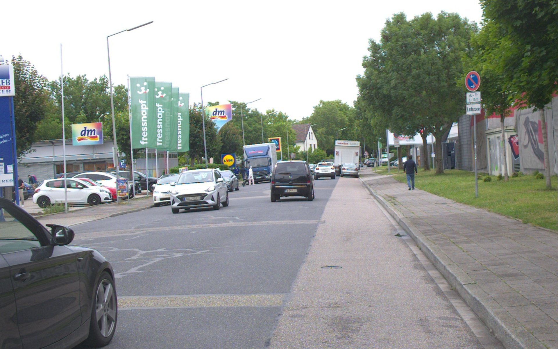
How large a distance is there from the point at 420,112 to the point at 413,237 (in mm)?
45797

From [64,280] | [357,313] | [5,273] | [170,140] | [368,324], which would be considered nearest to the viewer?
[5,273]

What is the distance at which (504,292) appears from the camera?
412 inches

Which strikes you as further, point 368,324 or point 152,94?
point 152,94

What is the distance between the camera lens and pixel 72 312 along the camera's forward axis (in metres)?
7.21

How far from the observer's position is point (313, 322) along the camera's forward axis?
9288 millimetres

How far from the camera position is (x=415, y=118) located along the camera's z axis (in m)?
61.3

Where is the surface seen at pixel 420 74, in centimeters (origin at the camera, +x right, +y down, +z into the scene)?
(873, -579, 6041)

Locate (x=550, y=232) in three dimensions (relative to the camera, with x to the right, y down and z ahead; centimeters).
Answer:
(468, 104, 1707)

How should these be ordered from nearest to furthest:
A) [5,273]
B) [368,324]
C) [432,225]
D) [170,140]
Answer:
[5,273]
[368,324]
[432,225]
[170,140]

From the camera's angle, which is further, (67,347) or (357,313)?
(357,313)

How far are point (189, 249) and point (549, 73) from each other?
24.8 ft

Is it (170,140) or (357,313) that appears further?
(170,140)

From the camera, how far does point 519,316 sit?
8890 millimetres

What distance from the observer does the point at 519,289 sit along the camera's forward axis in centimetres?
1050

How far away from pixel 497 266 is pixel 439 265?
1.99 m

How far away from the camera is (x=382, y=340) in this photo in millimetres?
8450

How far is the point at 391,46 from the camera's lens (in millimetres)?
64222

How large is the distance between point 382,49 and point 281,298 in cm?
5350

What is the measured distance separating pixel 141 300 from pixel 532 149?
39.9 m

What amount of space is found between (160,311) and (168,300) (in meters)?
0.80

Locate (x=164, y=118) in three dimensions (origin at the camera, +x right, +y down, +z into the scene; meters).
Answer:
(-6.36, -2.95, 56.07)

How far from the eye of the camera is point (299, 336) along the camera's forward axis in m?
8.64
